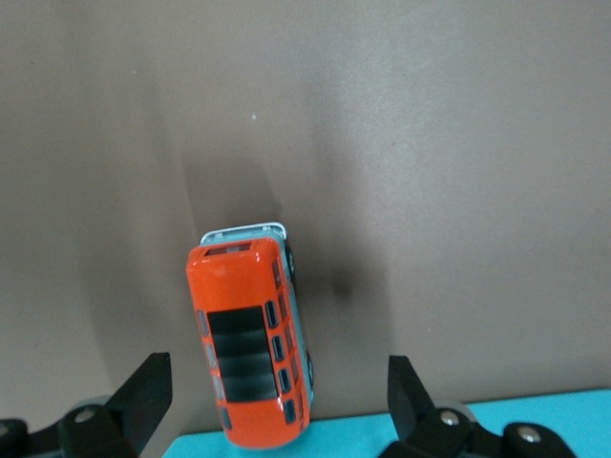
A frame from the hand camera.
Of the point at (x=440, y=387) and the point at (x=249, y=366), which is a longer way from the camera?
=> The point at (x=440, y=387).
For this image, is the camera closer to the point at (x=217, y=260) or not, when compared with the point at (x=194, y=49)? (yes/no)
=> Yes.
Estimate depth: the point at (x=188, y=31). (in inches)
=> About 8 inches.
How far from the camera would you say the point at (x=316, y=62) is? (in inches)
=> About 8 inches.
Quick one: depth of the point at (x=58, y=15)? (in inches)
=> About 8 inches.
How far is it from the point at (x=194, y=49) over to the point at (x=217, y=260)? (in inches)
=> About 5 inches.
